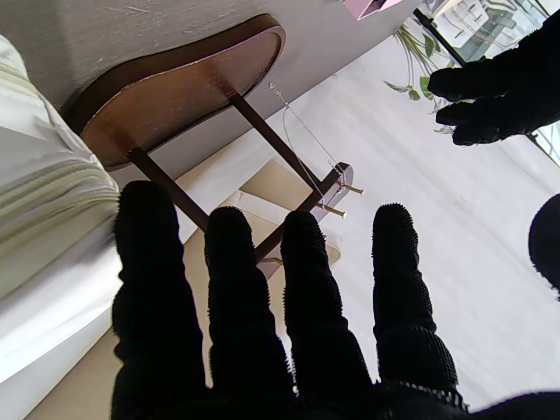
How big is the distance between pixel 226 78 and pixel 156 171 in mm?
120

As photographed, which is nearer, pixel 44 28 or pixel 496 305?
pixel 44 28

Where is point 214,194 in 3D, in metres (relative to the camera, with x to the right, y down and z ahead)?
(-0.109, -0.027, 0.553)

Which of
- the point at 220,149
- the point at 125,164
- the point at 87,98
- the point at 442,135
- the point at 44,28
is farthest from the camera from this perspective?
the point at 442,135

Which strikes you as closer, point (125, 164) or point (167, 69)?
point (167, 69)

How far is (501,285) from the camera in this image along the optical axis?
0.704m

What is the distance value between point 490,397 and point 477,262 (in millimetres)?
277

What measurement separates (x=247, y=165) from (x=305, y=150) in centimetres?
14.0

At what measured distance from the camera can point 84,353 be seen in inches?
15.92

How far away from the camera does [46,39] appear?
0.159 meters

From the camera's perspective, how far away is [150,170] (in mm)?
314

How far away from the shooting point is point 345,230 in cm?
61.6

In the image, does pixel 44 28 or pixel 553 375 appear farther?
pixel 553 375

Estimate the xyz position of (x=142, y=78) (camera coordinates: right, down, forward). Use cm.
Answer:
(-9.5, -9.2, 23.0)

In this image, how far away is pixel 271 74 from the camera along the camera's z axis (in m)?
0.458

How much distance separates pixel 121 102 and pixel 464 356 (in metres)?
0.701

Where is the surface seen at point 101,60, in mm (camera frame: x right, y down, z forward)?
(-104, -88, 196)

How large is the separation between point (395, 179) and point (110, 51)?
25.52 inches

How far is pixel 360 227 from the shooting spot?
0.632 metres

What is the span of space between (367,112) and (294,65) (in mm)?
348

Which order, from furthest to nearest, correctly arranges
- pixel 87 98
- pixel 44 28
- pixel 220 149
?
1. pixel 220 149
2. pixel 87 98
3. pixel 44 28

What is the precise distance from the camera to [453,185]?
2.592 ft

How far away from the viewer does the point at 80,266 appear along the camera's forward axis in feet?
0.334
